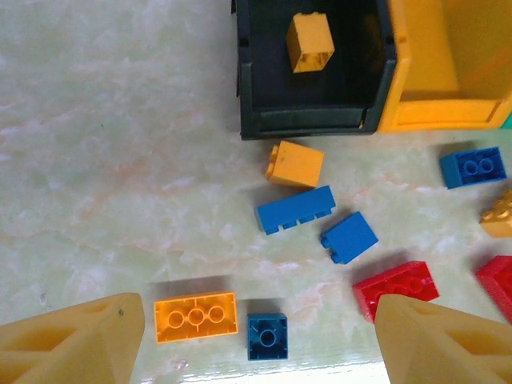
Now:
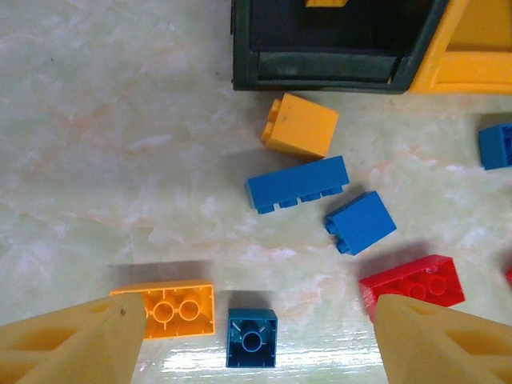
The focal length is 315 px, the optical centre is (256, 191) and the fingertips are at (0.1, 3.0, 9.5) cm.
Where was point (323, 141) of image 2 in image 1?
[313, 175]
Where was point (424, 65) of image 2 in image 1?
[385, 112]
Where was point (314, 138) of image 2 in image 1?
[305, 173]
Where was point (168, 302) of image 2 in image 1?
[199, 308]
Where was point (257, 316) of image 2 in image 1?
[270, 317]
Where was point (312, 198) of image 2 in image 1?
[308, 220]
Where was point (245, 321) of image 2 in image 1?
[261, 321]
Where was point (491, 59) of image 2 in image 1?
[438, 104]
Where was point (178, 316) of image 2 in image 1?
[208, 319]
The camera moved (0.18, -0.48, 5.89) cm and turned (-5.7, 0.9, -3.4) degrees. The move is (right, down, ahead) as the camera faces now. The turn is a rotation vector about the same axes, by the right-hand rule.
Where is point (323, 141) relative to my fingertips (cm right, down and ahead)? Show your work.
Match in image 1: (313, 175)
Lens distortion: small
Without the rotation = (313, 175) rotated by (5.7, -0.9, 3.4) degrees = (310, 147)
Shift in x = 310 − 323 = -13 px
Pixels from centre = 310 − 256 = 54 px
Depth = (focal length × move right − pixels from centre × move ahead) / shift = (315 × 0.18 − 54 × 5.89) / (-13) = (56.7 − 318.06) / (-13) = -261.36 / (-13) = 20.1 cm
Right of the camera = (x − centre x) × depth / focal length = (323 − 256) × 20.1 / 315 = 4.3 cm
Down from the camera = (y − centre y) × depth / focal length = (141 − 191) × 20.1 / 315 = -3.2 cm
From the fingertips = (right, down, depth) − fingertips = (4.3, -3.2, 20.1) − (0.1, 3.0, 9.5) = (4.2, -6.2, 10.6) cm
If I closed now, would that point be between the fingertips? no
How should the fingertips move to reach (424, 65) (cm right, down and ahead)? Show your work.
Match in image 1: (385, 112)
Lens distortion: small
Without the rotation = (385, 112) rotated by (5.7, -0.9, 3.4) degrees = (388, 86)
Shift in x = 388 − 424 = -36 px
Pixels from centre = 388 − 256 = 132 px
Depth = (focal length × move right − pixels from centre × move ahead) / shift = (315 × 0.18 − 132 × 5.89) / (-36) = (56.7 − 777.48) / (-36) = -720.78 / (-36) = 20.0 cm
Right of the camera ≈ 10.8 cm
Down from the camera ≈ -8.1 cm
From the fingertips = (right, down, depth) − fingertips = (10.8, -8.1, 20.0) − (0.1, 3.0, 9.5) = (10.7, -11.1, 10.5) cm
If I closed now, would that point be between the fingertips? no
